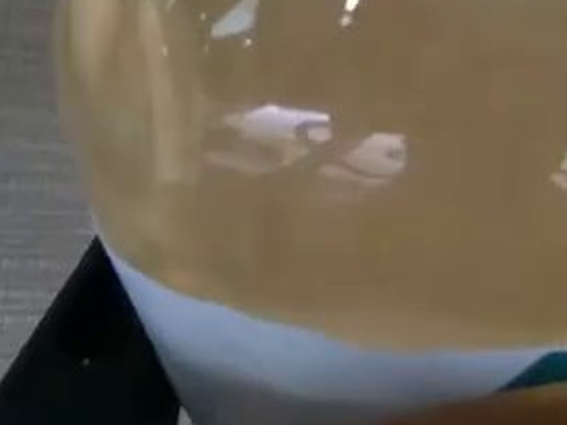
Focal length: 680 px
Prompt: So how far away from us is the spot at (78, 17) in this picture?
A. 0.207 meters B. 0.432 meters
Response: A

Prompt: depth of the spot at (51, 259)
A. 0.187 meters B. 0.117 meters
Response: A

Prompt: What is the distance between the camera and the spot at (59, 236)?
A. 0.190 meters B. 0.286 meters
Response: A

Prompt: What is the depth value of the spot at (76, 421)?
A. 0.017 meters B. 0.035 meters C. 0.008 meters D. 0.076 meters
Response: D

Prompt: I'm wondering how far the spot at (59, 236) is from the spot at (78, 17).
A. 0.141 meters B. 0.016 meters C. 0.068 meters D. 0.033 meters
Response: C

